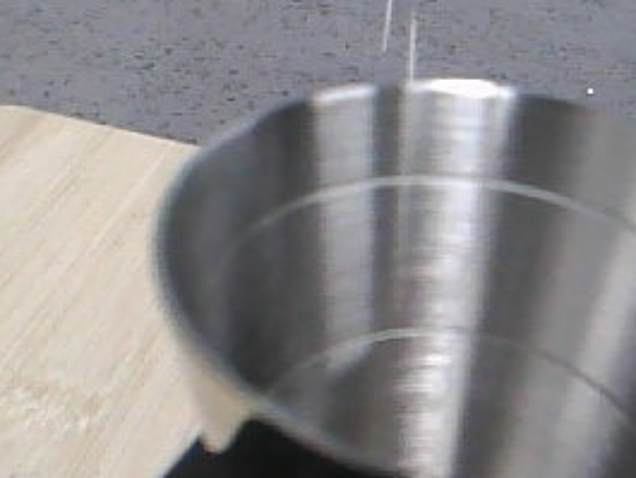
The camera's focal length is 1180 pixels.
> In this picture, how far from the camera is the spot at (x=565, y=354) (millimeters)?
approximately 107 mm
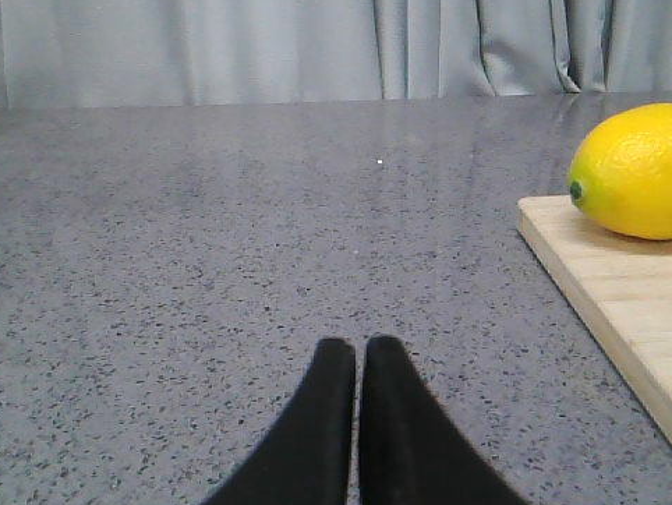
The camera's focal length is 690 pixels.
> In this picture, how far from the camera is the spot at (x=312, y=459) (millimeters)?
approximately 79 mm
